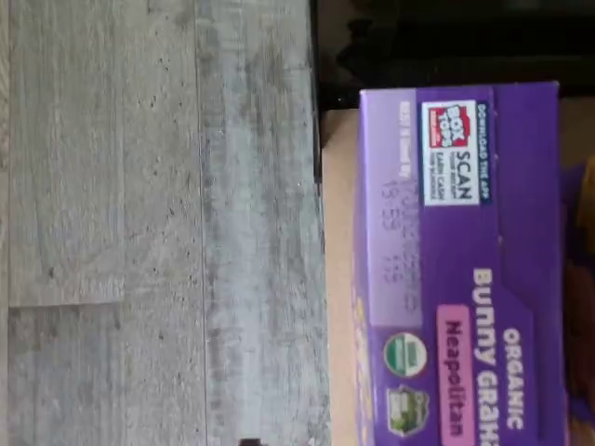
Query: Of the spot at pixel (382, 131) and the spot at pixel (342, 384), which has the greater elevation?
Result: the spot at pixel (382, 131)
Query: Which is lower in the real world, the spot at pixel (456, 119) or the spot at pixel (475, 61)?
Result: the spot at pixel (475, 61)
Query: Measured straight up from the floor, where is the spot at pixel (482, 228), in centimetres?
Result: 27.6cm
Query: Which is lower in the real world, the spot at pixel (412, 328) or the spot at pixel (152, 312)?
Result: the spot at pixel (152, 312)
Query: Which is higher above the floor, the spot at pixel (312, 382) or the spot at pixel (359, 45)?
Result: the spot at pixel (359, 45)
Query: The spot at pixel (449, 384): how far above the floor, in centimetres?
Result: 27.5cm
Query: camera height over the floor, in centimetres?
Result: 40.5cm
